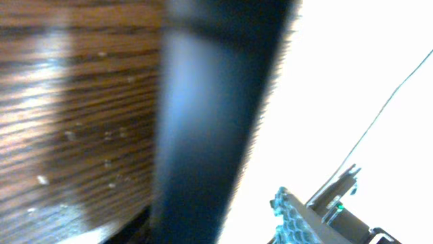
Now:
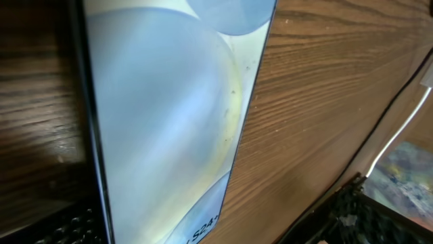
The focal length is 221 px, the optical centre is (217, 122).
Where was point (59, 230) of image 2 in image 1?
on the gripper
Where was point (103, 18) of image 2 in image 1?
out of view
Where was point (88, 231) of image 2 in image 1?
on the gripper
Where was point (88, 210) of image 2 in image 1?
on the gripper
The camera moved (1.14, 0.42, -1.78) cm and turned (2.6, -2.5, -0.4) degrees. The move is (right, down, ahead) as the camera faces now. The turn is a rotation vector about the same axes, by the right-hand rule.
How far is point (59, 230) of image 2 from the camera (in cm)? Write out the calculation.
Match in image 1: it moves with the camera, so can't triangulate
Depth ≈ 6.3 cm
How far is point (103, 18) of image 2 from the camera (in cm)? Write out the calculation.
Match in image 1: out of view, so can't triangulate
Depth ≈ 5.3 cm
